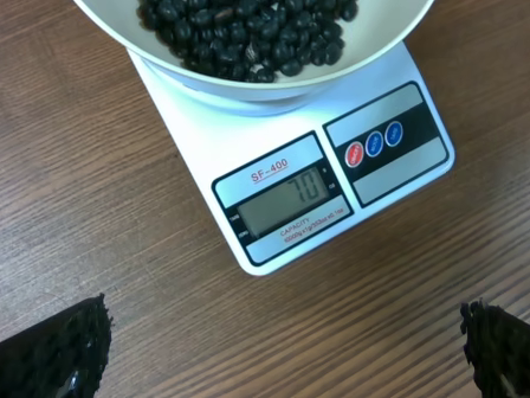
Question: Tell me how wide the grey display @ (299, 192) is.
A: 80 mm B: 163 mm C: 19 mm D: 39 mm
Answer: C

Question: What is the distance between the camera and the grey display @ (299, 192)?
A: 59 mm B: 92 mm C: 225 mm D: 144 mm
Answer: C

Question: How far does the grey display @ (299, 192) extend at its longest?
A: 51 mm B: 78 mm
Answer: A

